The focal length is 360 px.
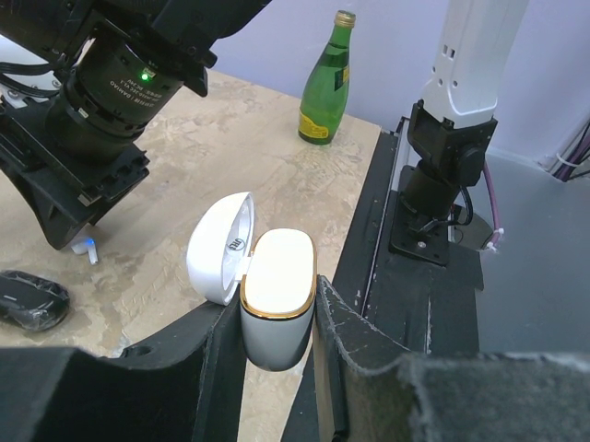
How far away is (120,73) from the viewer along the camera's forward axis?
223 millimetres

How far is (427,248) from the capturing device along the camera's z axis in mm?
425

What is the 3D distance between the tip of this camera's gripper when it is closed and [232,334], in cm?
5.2

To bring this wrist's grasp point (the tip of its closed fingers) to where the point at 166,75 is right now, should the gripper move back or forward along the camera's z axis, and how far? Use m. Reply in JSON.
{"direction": "forward", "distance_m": 0.083}

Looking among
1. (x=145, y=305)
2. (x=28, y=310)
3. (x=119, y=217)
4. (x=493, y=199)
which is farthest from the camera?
(x=493, y=199)

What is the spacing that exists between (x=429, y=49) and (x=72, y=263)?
626 millimetres

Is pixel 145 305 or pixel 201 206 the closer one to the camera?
pixel 145 305

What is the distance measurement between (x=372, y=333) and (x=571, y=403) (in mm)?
57

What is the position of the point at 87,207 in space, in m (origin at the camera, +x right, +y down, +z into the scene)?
(-0.169, -0.013, 0.281)

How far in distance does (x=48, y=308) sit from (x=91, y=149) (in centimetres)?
12.5

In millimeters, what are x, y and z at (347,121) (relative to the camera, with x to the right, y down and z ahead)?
(86, -191, 666)

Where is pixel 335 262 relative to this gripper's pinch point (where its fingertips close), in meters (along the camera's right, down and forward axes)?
(0.046, 0.018, 0.247)

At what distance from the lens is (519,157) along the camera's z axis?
2.202 ft

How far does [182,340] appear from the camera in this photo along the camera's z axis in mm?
80

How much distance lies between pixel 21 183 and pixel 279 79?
1.813 feet

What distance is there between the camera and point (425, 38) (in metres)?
0.61

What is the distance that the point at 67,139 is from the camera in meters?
0.26

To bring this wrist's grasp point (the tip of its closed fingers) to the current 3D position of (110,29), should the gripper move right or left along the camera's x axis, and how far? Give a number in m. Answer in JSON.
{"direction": "left", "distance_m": 0.105}

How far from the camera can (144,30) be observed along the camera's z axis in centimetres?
21.4

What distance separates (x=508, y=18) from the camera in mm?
299

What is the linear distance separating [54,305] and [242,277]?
9.32 inches

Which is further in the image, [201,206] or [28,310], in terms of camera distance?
[201,206]

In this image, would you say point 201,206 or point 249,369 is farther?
point 201,206

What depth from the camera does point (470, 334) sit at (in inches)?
13.75

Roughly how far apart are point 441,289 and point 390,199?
0.16 meters

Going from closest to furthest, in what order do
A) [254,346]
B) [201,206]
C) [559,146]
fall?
[254,346] → [201,206] → [559,146]

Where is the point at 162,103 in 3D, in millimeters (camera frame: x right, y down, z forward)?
(-98, -86, 254)
